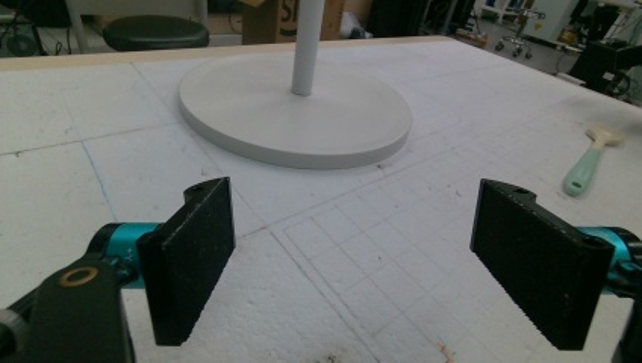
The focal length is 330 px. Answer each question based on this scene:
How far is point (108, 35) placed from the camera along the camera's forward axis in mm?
961

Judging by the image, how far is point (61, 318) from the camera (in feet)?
0.16

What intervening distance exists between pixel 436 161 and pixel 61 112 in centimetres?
28.9

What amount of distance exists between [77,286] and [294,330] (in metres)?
0.10

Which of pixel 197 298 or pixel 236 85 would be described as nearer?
pixel 197 298

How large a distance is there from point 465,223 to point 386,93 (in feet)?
0.59

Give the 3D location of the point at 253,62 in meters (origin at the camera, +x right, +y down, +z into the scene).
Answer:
(-0.073, -0.128, 0.353)

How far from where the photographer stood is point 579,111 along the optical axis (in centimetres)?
45.0

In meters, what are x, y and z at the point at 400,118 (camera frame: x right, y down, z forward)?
(0.072, -0.057, 0.298)

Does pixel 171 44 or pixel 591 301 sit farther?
pixel 171 44

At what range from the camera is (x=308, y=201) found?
20.4cm

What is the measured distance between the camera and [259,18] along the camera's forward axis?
1615 millimetres

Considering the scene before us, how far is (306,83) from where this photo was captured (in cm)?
29.8

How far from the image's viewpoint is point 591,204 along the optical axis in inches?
10.17

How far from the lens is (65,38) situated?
1.83 meters

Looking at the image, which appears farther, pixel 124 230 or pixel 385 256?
pixel 385 256

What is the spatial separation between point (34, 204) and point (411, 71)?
43.8 cm

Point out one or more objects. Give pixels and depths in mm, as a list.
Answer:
- brush (589, 161): 317 mm
